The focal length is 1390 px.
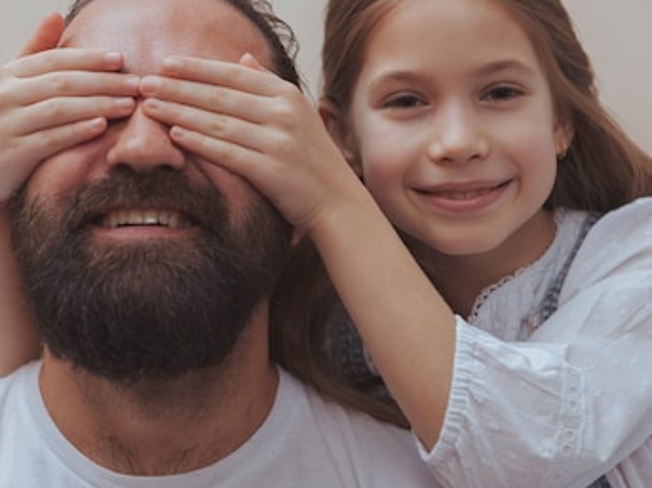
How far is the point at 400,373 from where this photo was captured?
1124 mm

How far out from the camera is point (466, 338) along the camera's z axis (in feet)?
3.71

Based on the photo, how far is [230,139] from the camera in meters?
1.13

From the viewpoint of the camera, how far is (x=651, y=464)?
4.24ft

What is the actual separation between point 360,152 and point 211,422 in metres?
0.35

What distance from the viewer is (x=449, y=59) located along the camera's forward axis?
1.36m

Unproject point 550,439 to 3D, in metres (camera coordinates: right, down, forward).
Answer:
(0.18, 0.16, 1.13)

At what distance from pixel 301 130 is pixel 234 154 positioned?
62 mm

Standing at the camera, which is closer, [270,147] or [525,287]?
[270,147]

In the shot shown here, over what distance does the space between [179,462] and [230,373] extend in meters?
0.09

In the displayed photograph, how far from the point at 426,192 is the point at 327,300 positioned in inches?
6.0

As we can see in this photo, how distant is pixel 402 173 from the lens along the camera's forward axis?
1363 mm

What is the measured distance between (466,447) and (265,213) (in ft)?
0.87

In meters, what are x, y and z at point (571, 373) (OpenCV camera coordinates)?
(0.21, 0.11, 1.18)

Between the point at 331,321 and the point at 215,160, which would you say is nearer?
the point at 215,160

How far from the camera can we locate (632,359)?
122cm

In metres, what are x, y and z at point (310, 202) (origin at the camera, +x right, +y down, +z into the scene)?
(-0.01, -0.03, 1.16)

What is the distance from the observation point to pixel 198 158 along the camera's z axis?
1158mm

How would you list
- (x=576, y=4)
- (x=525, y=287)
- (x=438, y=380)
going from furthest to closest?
(x=576, y=4)
(x=525, y=287)
(x=438, y=380)

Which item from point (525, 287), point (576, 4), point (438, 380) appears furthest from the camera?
point (576, 4)

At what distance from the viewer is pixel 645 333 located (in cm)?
124

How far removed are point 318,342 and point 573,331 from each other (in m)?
0.28

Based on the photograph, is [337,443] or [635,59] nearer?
[337,443]
